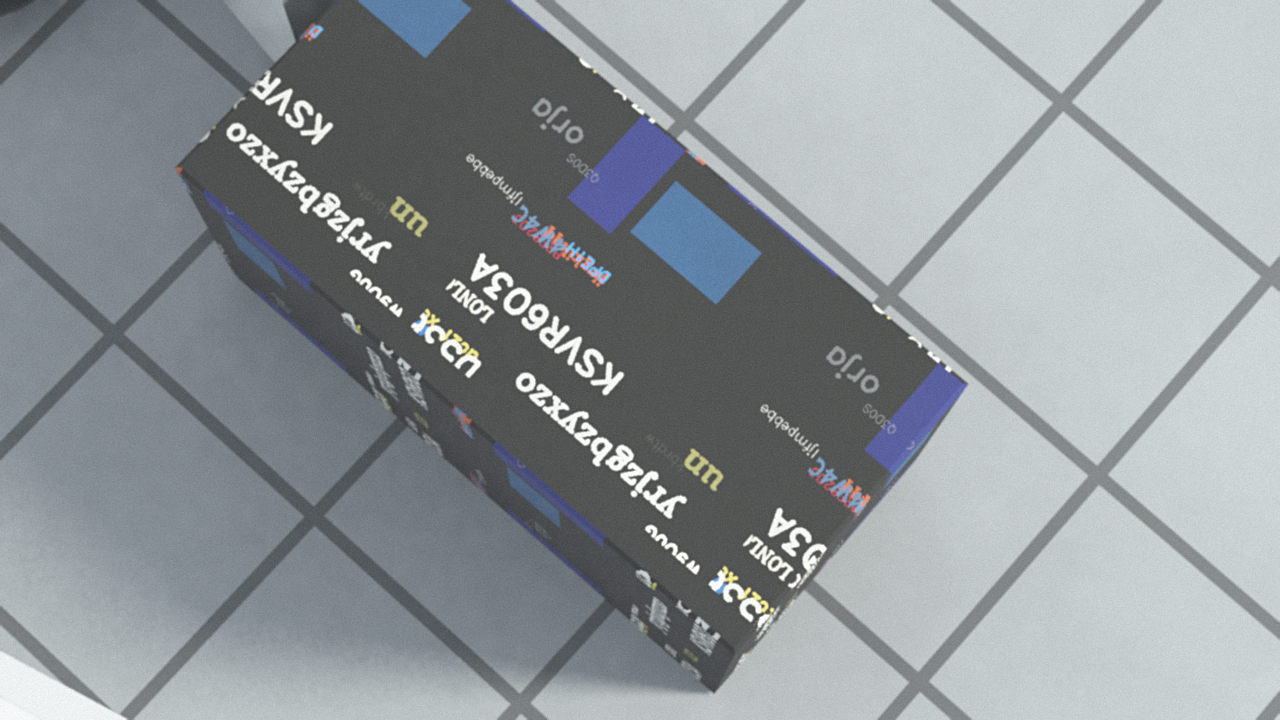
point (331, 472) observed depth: 0.505m
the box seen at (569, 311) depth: 0.435m
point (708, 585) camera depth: 0.425m
